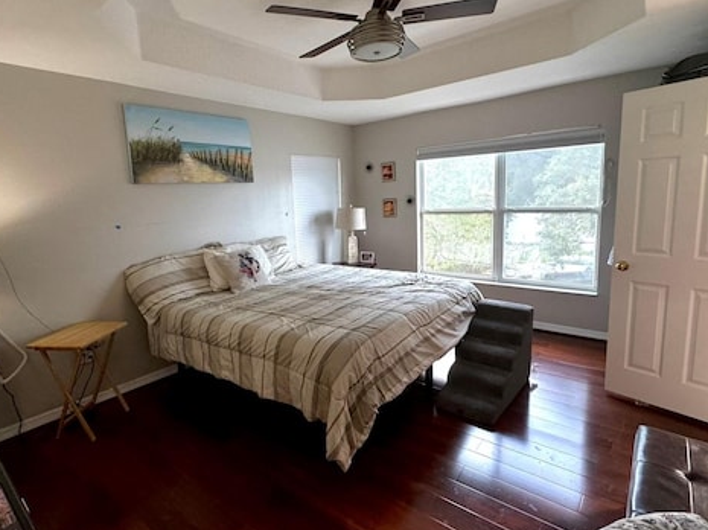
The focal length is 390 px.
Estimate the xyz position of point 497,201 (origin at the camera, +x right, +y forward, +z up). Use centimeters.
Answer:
(147, 425, 67)

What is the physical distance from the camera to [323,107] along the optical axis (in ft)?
12.8

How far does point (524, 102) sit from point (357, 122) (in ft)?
6.17

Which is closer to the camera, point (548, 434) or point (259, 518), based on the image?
point (259, 518)

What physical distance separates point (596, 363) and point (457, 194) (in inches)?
83.8

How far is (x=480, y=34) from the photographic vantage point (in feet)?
10.0

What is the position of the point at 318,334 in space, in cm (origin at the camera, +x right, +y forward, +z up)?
(-20, 207, -36)

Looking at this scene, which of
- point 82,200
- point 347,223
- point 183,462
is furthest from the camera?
point 347,223

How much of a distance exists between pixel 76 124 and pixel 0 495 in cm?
253

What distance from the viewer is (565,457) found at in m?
2.21

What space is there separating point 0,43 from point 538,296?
182 inches

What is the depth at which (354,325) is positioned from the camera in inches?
86.0

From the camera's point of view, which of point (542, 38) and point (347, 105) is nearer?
point (542, 38)

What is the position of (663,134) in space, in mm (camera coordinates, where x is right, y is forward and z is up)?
(1806, 2478, 778)

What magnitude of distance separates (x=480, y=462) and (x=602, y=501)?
523mm

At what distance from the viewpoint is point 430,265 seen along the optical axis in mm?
4905

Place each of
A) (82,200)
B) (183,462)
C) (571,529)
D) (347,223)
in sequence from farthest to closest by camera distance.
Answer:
(347,223) → (82,200) → (183,462) → (571,529)

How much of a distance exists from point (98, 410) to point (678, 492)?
3.12m

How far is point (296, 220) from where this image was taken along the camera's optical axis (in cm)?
435

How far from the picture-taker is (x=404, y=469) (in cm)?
209

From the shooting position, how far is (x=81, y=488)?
1916 mm

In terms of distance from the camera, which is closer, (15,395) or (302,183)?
(15,395)

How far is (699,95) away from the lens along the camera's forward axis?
234 cm
